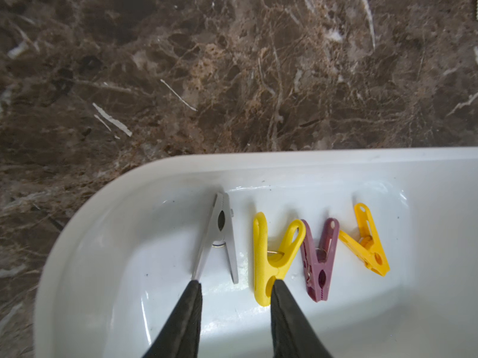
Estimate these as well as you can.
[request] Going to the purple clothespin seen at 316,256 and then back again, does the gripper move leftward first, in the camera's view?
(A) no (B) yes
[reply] (A)
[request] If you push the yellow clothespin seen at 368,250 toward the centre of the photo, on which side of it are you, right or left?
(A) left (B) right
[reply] (B)
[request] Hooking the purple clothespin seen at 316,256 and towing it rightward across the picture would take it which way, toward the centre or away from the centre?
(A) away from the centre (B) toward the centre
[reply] (A)
